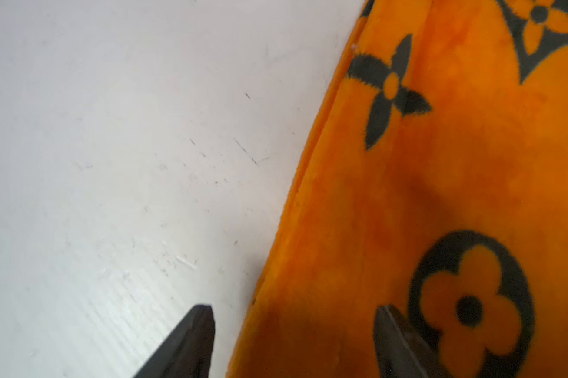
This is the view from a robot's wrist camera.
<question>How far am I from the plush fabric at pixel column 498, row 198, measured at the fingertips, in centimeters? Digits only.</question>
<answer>10.5</answer>
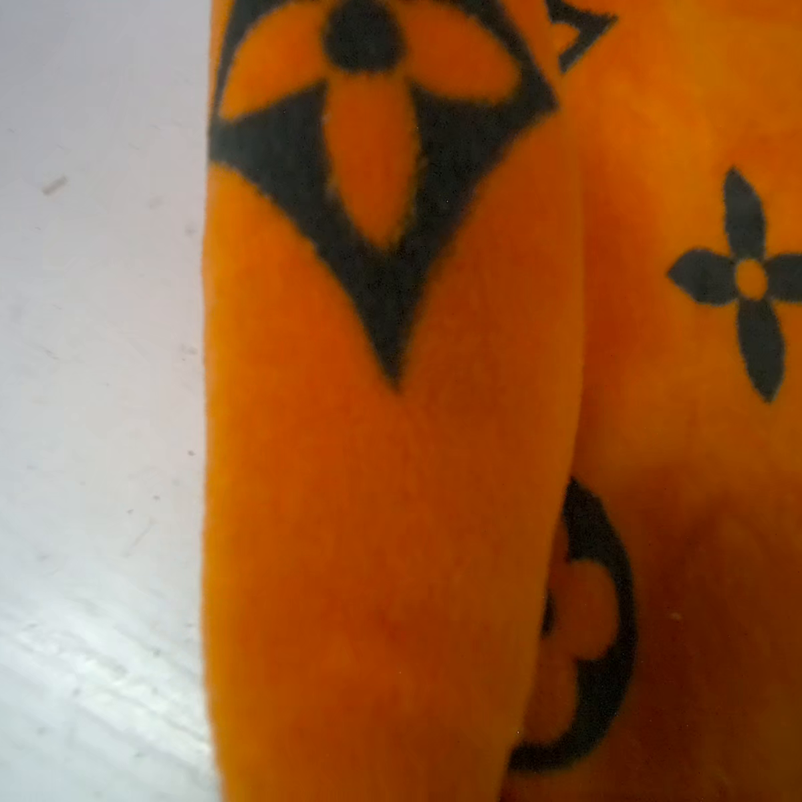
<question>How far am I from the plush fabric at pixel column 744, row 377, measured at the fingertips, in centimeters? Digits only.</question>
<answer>11.4</answer>
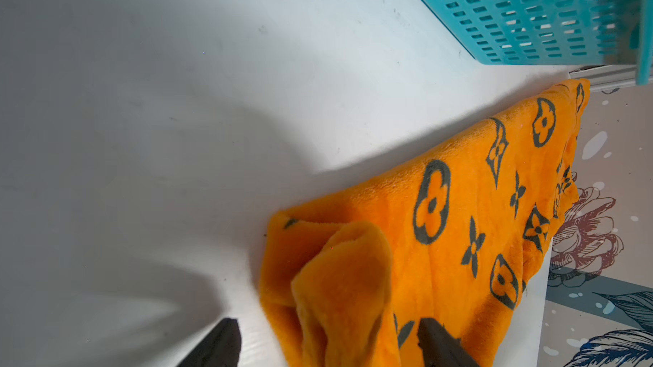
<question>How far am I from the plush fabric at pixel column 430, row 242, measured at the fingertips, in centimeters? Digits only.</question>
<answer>9.6</answer>
